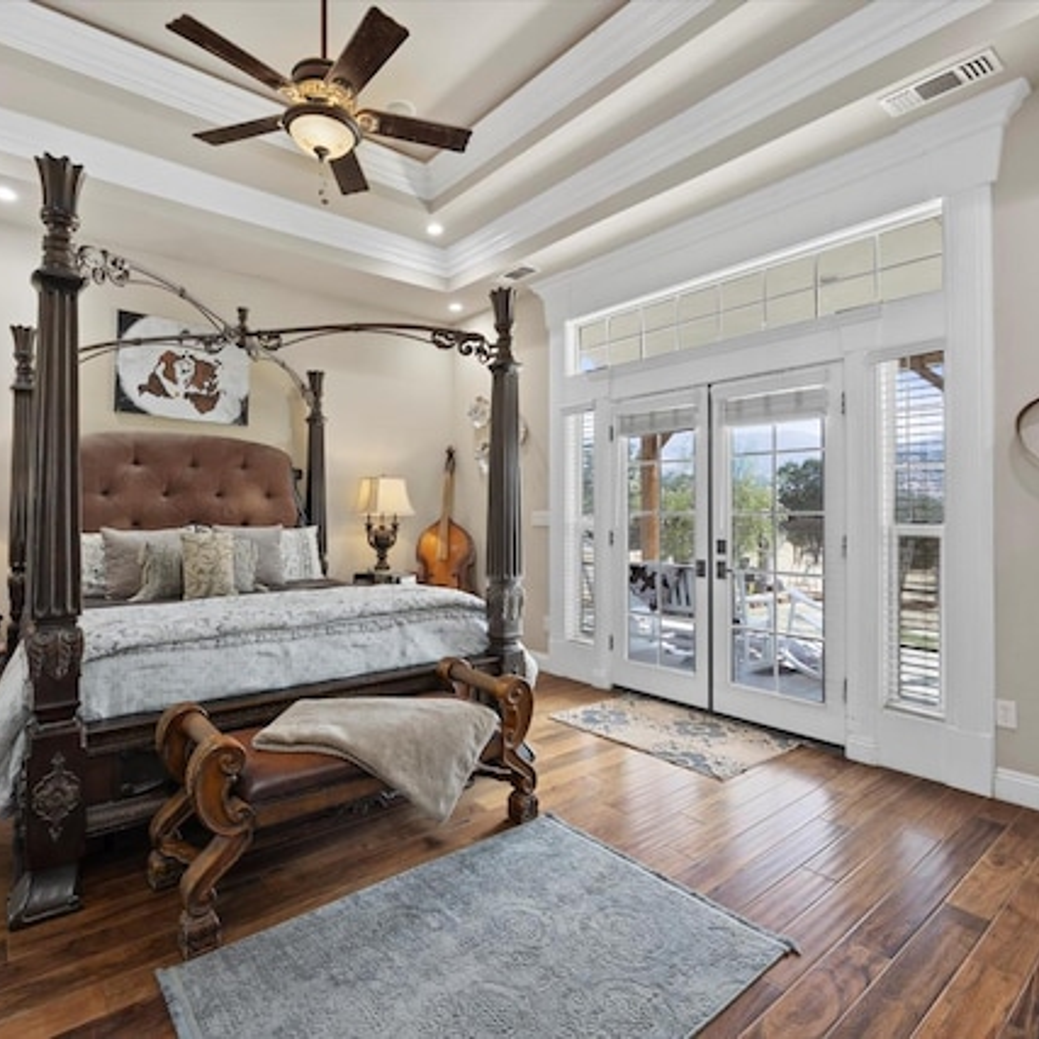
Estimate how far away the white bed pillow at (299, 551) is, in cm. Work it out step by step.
Endpoints: (302, 527), (302, 580)
Actual size: about 35.0 cm
Size in pixels = 580 - 527 = 53 px
Focal length: about 630 px
Depth = focal length * actual size / size in pixels = 630 * 35.0 / 53 = 416.0 cm
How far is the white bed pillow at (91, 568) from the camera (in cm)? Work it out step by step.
Endpoints: (92, 532), (93, 597)
Actual size: about 35.6 cm
Size in pixels = sqrt((93 - 92)^2 + (597 - 532)^2) = 65 px
Depth = focal length * actual size / size in pixels = 630 * 35.6 / 65 = 345.0 cm
